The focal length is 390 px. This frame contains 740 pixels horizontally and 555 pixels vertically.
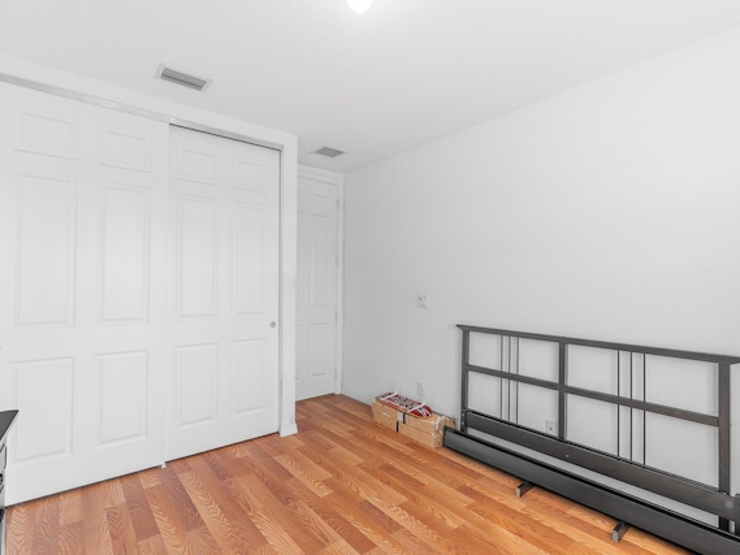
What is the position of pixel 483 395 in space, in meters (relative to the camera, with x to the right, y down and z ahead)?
(0.90, 0.94, 3.11)

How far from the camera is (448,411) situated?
337 cm

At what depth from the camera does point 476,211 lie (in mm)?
3182

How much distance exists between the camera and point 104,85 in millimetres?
2553

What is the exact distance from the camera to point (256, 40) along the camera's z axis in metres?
2.12

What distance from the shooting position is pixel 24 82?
232 cm

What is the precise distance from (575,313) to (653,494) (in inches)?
42.5

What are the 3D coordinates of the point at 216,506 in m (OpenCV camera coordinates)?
(-0.90, 1.35, 2.32)

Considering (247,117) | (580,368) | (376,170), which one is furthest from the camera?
(376,170)

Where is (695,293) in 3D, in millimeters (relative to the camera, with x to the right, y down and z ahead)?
(1723, 83, 2063)

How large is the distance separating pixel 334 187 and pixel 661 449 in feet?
12.1

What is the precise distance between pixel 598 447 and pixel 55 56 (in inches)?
157

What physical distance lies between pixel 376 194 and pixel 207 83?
198 cm

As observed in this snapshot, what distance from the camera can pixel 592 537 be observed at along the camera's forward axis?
2.04 m

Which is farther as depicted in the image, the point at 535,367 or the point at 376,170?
the point at 376,170

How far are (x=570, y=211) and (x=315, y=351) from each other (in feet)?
9.67

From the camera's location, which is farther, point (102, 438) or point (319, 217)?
point (319, 217)

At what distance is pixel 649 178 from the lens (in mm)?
2228

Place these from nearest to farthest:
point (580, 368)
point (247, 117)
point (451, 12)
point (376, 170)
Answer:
point (451, 12), point (580, 368), point (247, 117), point (376, 170)

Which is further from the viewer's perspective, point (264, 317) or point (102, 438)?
point (264, 317)

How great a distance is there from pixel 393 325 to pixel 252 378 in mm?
1419

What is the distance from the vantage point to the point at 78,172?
2485 millimetres

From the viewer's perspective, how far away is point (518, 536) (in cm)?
205
